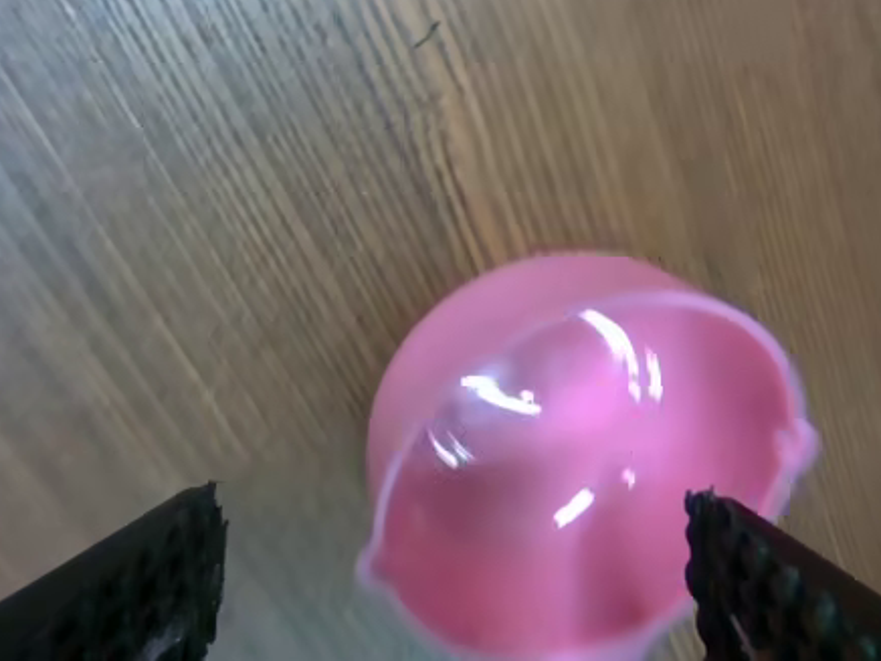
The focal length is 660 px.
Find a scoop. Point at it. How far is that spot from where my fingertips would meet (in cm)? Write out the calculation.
Where the fingertips would meet: at (461, 530), depth ≈ 9.5 cm
Scoop: at (591, 395), depth ≈ 13.3 cm
Ahead = object depth - fingertip depth = 13.3 - 9.5 = 3.8 cm
Right of the fingertips ≈ 2.6 cm
Down from the fingertips ≈ -1.4 cm
Straight-line distance = sqrt(ahead^2 + right^2 + down^2) = sqrt(3.8^2 + 2.6^2 + (-1.4)^2) = 4.8 cm
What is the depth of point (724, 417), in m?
0.119
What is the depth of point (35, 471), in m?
0.121
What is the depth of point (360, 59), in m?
0.120
